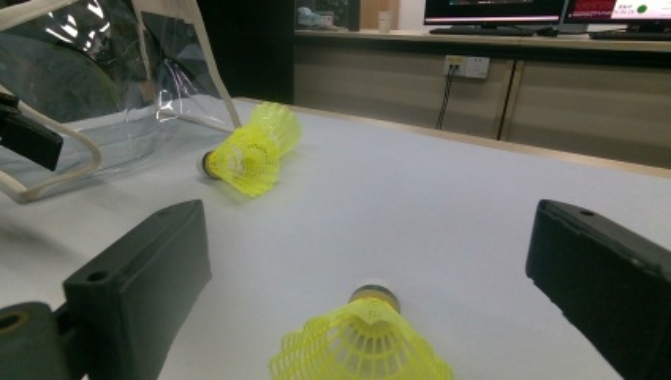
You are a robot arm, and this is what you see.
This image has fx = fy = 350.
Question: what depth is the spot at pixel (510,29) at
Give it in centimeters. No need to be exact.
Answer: I'd estimate 148 centimeters.

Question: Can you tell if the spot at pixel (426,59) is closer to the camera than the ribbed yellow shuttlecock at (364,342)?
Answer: no

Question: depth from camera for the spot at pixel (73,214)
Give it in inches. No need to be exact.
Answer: Somewhere near 11 inches.

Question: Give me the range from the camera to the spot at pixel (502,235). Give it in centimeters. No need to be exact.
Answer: The spot at pixel (502,235) sits about 26 centimeters away.

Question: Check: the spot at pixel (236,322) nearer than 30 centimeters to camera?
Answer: yes

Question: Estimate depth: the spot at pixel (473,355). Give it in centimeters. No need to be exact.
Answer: It's roughly 17 centimeters from the lens.

